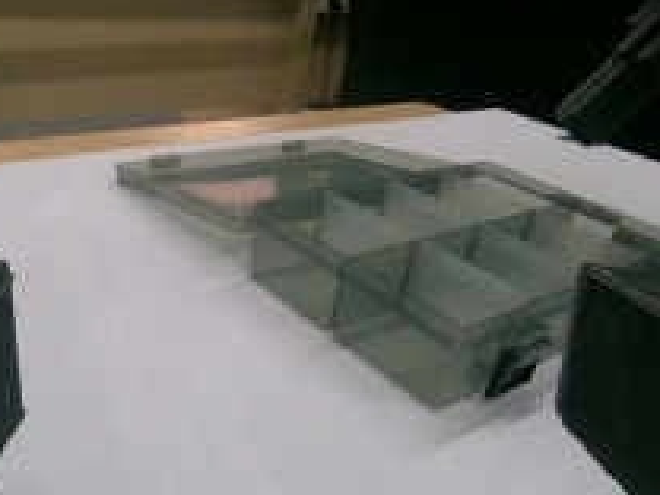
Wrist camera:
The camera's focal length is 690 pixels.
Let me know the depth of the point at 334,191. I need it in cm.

roughly 38.3 centimeters

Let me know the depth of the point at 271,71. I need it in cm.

roughly 187.4 centimeters

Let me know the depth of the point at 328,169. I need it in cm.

roughly 52.4 centimeters

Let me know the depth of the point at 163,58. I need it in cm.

roughly 168.5 centimeters

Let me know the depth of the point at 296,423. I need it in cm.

roughly 26.3 centimeters

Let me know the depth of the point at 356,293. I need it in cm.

roughly 30.6 centimeters

